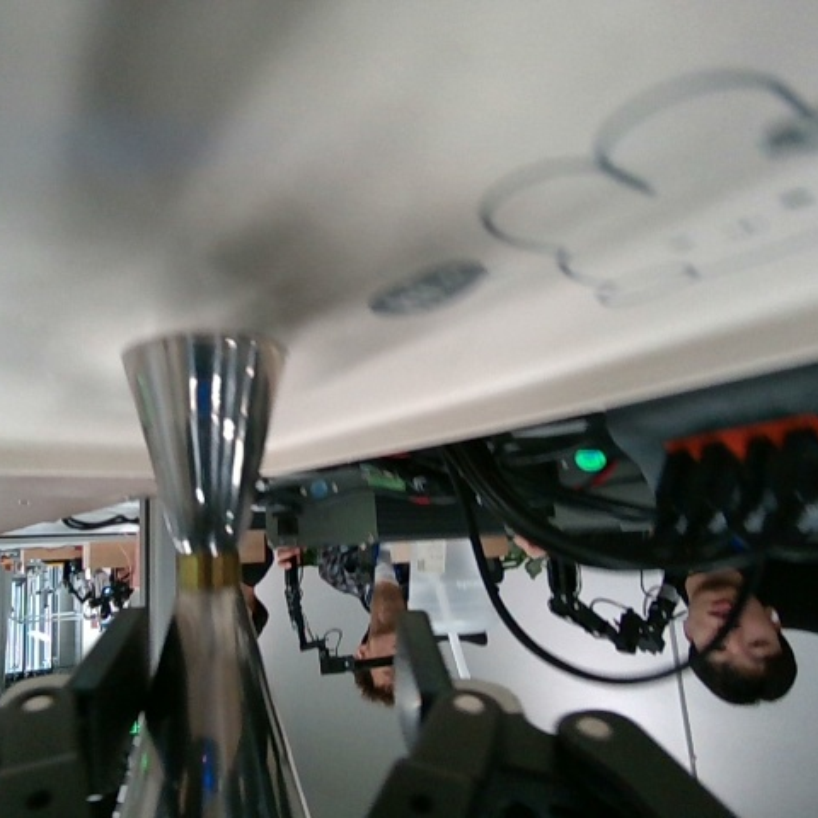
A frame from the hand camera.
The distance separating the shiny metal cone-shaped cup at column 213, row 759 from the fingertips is 4 centimetres.
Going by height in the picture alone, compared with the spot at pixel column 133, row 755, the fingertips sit higher.
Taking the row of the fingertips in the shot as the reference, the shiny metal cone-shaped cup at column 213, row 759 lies below it.
